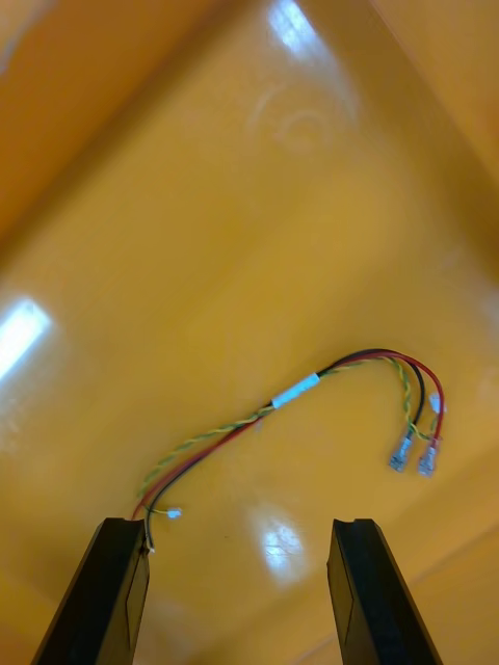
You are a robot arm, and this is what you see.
Query: Figure out the depth difference between the white sleeve at <297, 392> and the closer surface at <113, 79>
Result: Approx. 4.2 centimetres
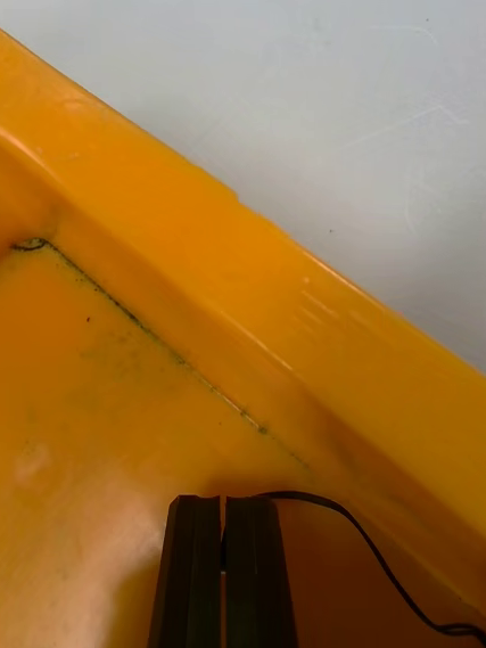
Query: Figure out the depth difference between the surface at <442, 289> and the closer surface at <67, 128>
Result: Approx. 6.1 centimetres
